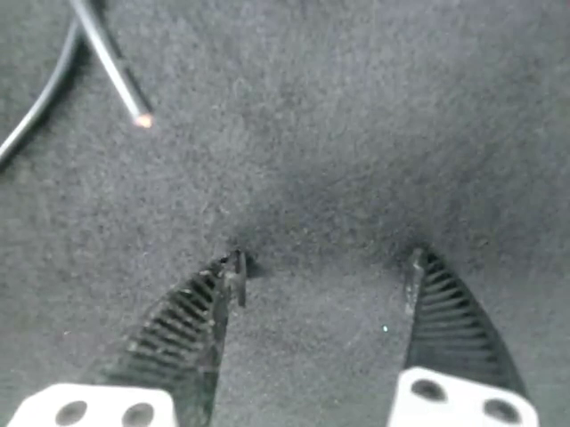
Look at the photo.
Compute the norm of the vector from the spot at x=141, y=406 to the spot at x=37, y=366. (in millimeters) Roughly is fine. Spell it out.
eighty-six millimetres
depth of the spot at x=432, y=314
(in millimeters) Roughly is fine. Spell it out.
ninety-two millimetres
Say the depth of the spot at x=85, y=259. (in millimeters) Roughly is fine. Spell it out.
one hundred seventeen millimetres
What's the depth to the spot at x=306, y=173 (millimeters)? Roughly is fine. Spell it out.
one hundred four millimetres
